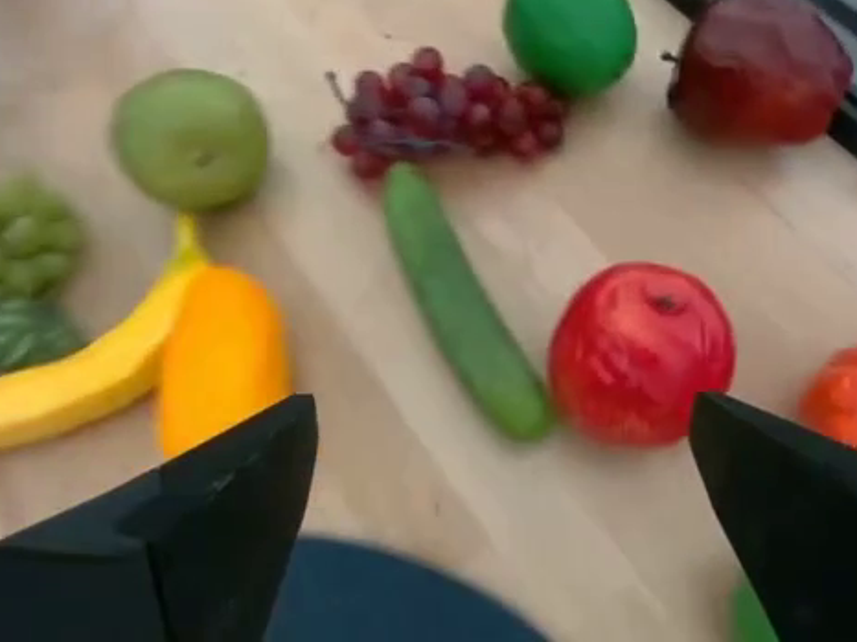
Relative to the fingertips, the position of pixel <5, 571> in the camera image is lower.
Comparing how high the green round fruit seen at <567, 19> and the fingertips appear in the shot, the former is higher.
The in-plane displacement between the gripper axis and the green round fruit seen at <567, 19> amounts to 55 millimetres right and 93 millimetres up.
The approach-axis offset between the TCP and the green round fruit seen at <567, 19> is 262 millimetres.
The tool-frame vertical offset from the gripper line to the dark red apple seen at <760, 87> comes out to 58 millimetres up.
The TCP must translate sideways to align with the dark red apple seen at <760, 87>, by 145 millimetres right.
